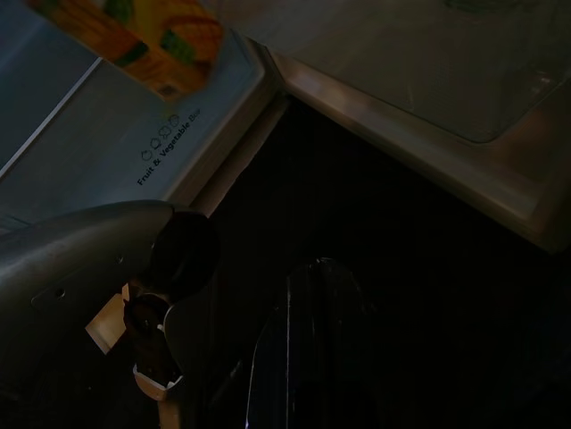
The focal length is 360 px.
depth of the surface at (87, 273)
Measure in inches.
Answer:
I'd estimate 9.5 in.
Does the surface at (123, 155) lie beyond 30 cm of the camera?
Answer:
yes
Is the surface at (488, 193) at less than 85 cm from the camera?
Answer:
yes
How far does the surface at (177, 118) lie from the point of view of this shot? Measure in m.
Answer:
0.515 m, roughly.
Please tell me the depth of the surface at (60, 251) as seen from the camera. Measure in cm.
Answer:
That's 23.2 cm.
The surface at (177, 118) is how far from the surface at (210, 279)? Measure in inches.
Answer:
Close to 10.6 in.
